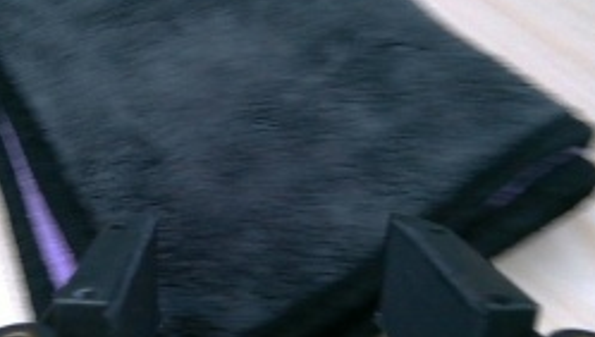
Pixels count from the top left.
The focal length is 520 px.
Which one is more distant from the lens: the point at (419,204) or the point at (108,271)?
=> The point at (419,204).
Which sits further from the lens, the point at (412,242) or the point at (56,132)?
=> The point at (56,132).
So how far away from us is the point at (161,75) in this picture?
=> About 15.8 cm.
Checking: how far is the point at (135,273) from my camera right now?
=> About 7.4 cm.
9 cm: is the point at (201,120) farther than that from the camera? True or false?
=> True.
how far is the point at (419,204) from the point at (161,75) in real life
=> About 8.5 cm.
